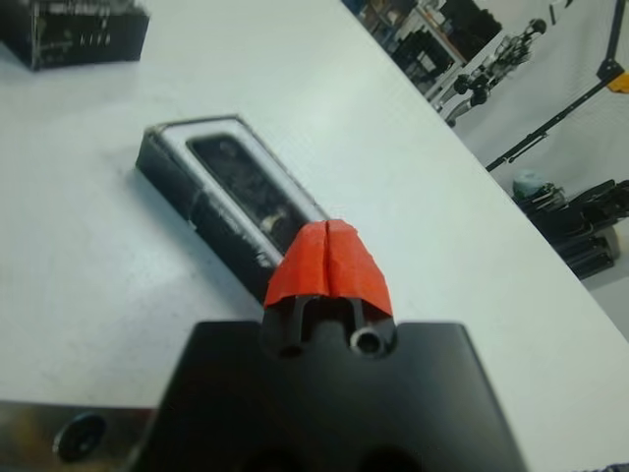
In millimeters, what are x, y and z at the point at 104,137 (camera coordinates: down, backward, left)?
(-48, -120, 91)

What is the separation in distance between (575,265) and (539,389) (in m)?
2.99

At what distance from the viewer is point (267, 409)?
1.80 inches

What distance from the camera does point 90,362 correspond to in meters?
0.08

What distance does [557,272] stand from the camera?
0.47 meters

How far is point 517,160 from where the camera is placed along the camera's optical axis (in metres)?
2.85

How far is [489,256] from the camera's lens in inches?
12.72

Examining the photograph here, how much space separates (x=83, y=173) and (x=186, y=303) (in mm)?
62

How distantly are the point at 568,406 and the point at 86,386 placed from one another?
0.34 meters

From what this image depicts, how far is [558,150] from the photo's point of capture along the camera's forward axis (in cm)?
265.7

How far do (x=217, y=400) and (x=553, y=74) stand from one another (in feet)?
11.49

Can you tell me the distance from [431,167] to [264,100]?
0.760 feet

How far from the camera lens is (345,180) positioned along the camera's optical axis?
219 mm

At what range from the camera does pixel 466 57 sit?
2931 mm

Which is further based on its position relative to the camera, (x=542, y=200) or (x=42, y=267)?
(x=542, y=200)

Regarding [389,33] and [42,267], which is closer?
[42,267]

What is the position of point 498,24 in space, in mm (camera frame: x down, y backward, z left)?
(-2208, -2754, -1674)

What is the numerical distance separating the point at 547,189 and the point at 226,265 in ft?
10.66

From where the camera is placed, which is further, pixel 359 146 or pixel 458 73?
pixel 458 73

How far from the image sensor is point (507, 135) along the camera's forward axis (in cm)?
281.0

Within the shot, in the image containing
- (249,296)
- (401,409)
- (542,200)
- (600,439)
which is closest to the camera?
(401,409)

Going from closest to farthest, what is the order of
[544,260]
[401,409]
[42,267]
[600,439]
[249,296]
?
1. [401,409]
2. [42,267]
3. [249,296]
4. [600,439]
5. [544,260]

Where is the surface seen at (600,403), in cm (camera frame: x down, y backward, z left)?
(15.8, -30.1, -29.2)
